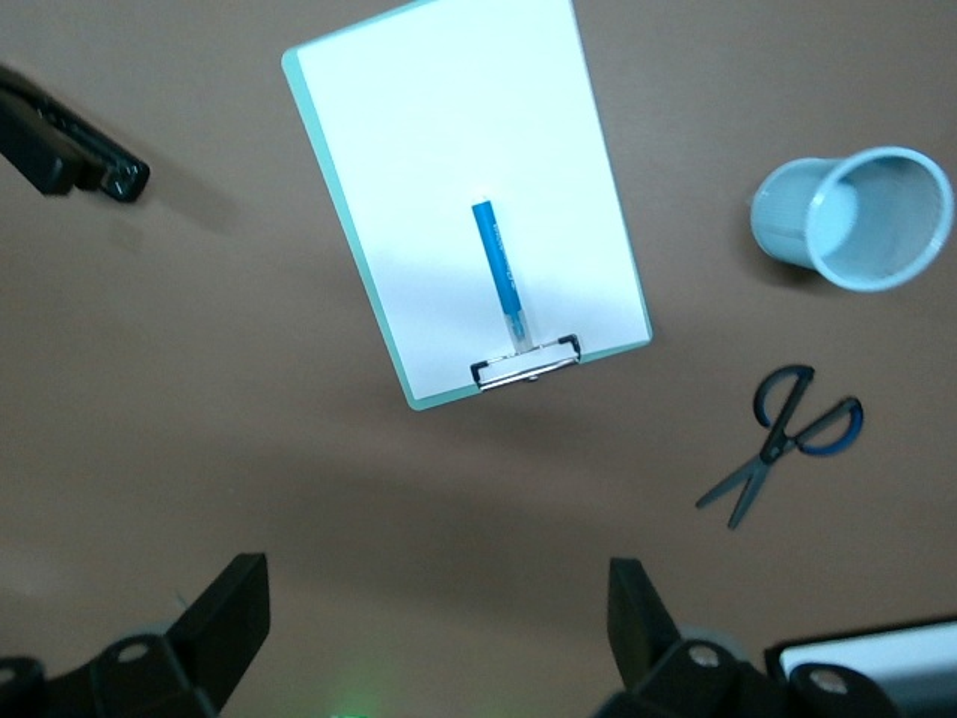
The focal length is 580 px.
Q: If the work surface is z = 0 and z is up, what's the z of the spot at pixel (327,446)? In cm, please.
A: 0.0cm
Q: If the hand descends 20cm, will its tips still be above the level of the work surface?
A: yep
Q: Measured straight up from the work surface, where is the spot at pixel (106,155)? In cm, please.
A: 1.6cm
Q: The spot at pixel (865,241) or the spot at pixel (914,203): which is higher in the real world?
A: the spot at pixel (914,203)
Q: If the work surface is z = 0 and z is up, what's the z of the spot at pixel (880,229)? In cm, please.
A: 4.3cm
